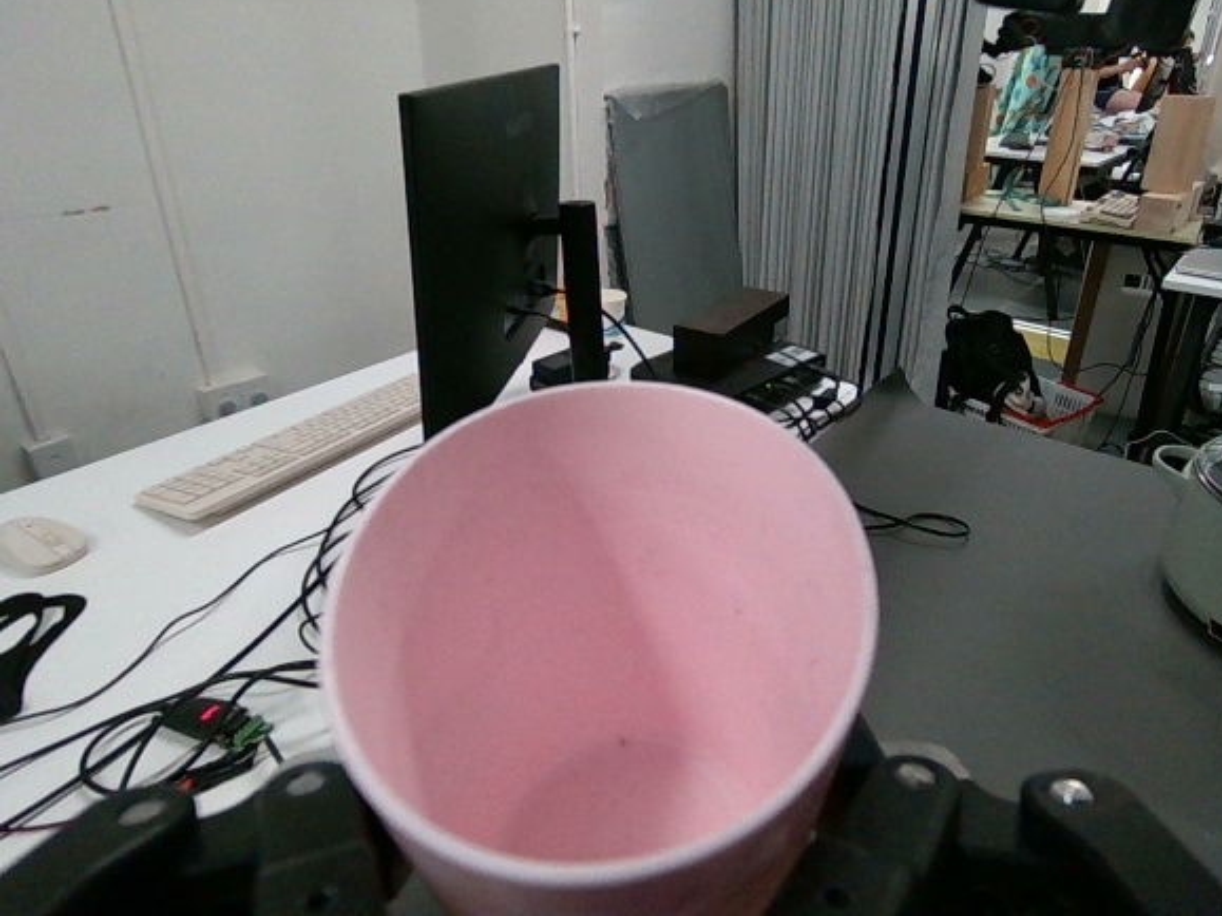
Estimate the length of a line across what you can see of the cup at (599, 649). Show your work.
Actual span ≈ 6.9 cm
Opposite edges: (323, 649), (874, 649)
Apparent span = 874 - 323 = 551 px
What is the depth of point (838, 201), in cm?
234.6
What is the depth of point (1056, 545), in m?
0.877
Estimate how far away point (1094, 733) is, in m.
0.645
